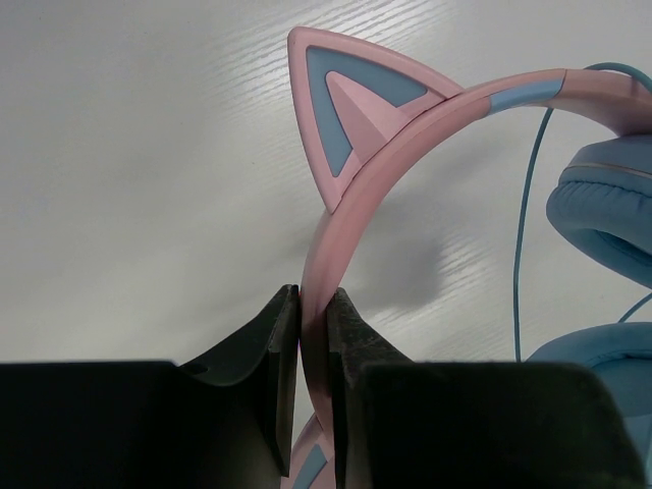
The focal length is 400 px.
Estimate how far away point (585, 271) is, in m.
0.30
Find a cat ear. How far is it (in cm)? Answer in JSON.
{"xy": [359, 91], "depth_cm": 11.7}
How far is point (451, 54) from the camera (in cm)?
26.2
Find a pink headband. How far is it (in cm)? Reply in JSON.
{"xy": [390, 137], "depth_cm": 11.9}
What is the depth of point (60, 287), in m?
0.25
